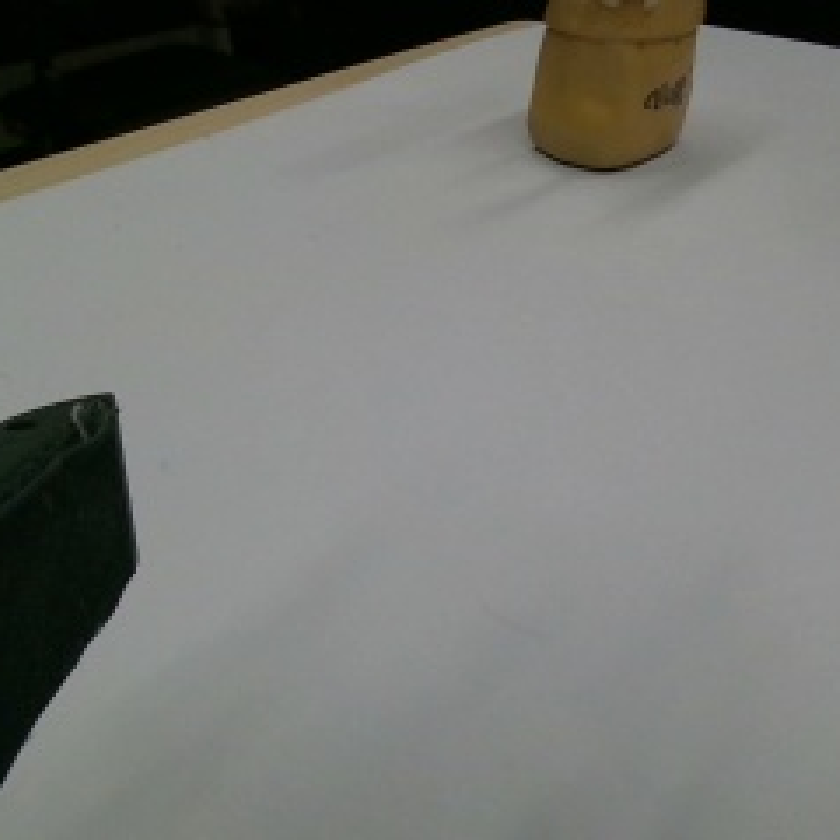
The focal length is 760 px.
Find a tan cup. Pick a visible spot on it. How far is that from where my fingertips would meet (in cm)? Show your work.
Where the fingertips would meet: pixel (516, 471), depth: about 11.4 cm
Tan cup: pixel (614, 78), depth: about 34.9 cm
Forward = object depth - fingertip depth = 34.9 - 11.4 = 23.5 cm
Right of the fingertips: about 6.5 cm
Down from the fingertips: about -16.5 cm
Straight-line distance = sqrt(forward^2 + right^2 + down^2) = sqrt(23.5^2 + 6.5^2 + (-16.5)^2) = 29.4 cm
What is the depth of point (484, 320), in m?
0.279
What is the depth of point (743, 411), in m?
0.237
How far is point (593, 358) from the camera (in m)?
0.260
